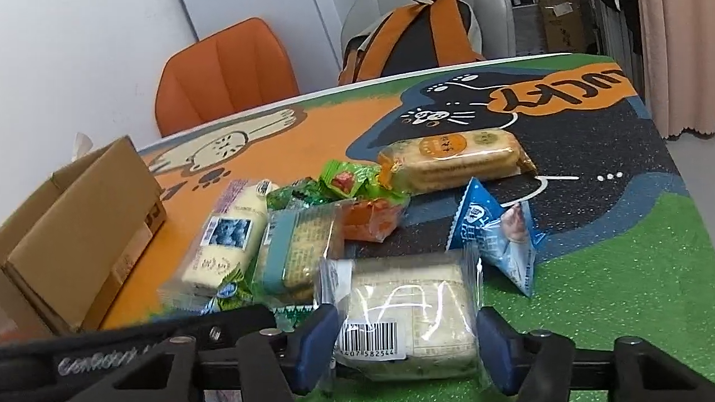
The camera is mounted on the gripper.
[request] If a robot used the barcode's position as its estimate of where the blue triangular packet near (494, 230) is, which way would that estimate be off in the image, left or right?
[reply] Left
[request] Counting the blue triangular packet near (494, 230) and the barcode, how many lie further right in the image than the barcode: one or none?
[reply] One
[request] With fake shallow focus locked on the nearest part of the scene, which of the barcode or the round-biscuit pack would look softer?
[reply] The round-biscuit pack
